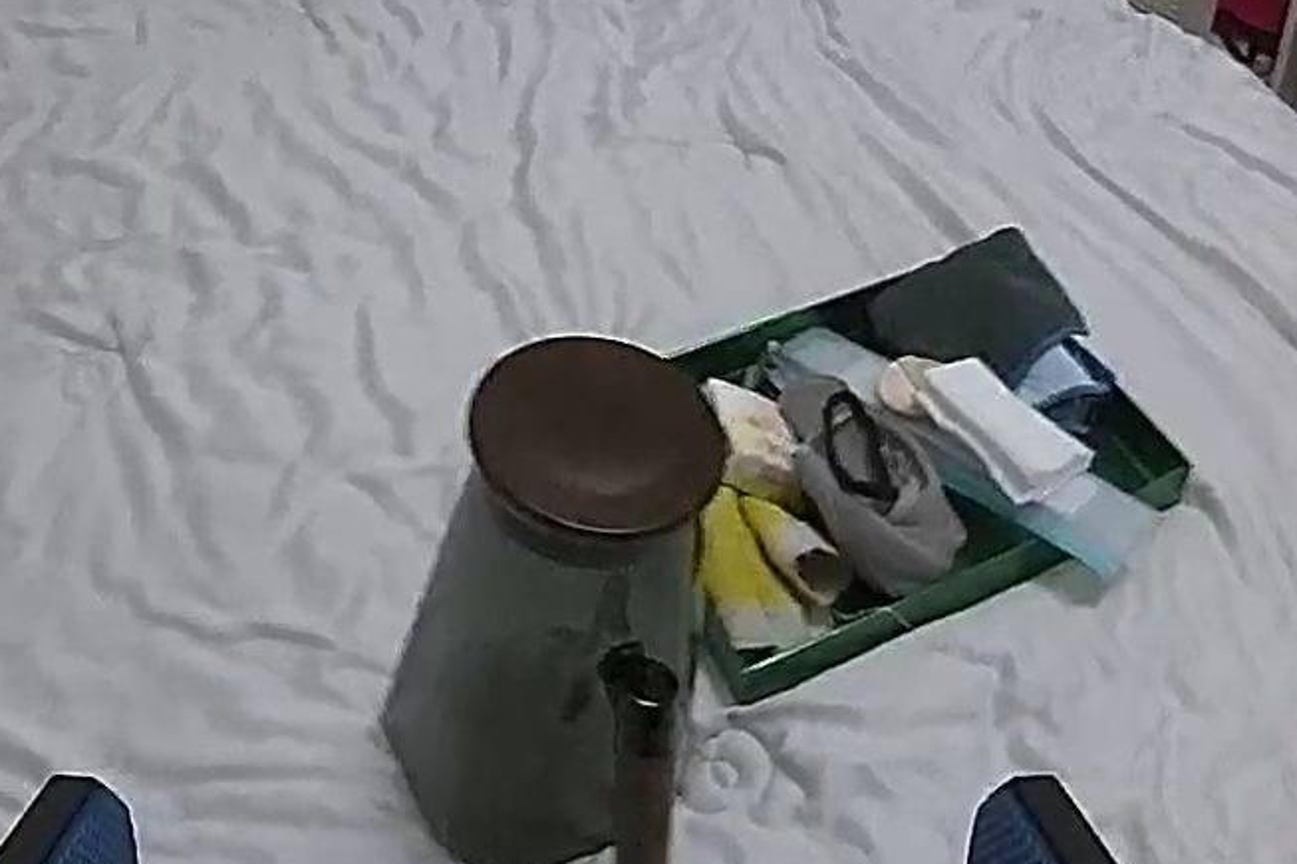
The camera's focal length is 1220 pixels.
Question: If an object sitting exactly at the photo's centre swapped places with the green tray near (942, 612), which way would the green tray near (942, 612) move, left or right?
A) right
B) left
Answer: B

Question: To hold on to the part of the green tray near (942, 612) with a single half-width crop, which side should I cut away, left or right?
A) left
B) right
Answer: A

